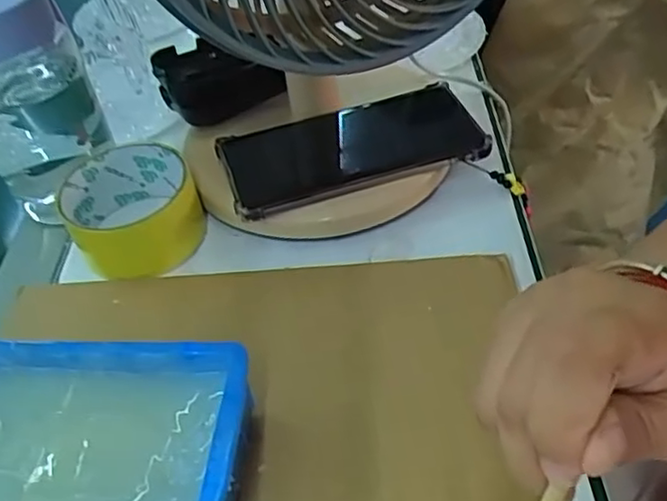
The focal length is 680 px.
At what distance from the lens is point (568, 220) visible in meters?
0.954

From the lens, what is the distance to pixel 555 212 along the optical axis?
3.117 ft

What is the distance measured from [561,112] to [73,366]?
0.789 metres

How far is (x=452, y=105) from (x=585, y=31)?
0.423 m

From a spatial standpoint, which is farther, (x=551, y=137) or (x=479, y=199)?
(x=551, y=137)

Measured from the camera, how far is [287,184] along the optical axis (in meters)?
0.497

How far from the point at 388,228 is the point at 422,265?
3.6cm

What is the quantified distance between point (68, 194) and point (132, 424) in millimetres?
188

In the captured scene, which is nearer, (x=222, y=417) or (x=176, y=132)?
(x=222, y=417)

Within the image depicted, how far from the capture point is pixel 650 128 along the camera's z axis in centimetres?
95.0

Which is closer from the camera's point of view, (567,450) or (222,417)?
(567,450)

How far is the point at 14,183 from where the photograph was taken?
454 millimetres

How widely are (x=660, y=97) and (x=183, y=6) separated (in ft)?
2.771

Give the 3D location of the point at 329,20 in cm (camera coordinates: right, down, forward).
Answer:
(-0.2, -10.9, 32.1)

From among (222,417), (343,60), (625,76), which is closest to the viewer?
(222,417)

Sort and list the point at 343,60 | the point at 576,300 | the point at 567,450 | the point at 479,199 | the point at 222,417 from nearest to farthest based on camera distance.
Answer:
the point at 567,450 < the point at 576,300 < the point at 222,417 < the point at 343,60 < the point at 479,199

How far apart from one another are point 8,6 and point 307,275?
0.734 ft

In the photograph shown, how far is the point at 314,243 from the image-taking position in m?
0.424

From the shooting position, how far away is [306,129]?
470 mm

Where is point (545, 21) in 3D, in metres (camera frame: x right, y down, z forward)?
(0.257, -0.278, 0.819)

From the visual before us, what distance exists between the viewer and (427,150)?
50.5cm

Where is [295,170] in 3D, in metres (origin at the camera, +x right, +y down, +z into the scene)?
(-0.028, -0.058, 0.491)

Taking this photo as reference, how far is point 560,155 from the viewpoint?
95.2 cm
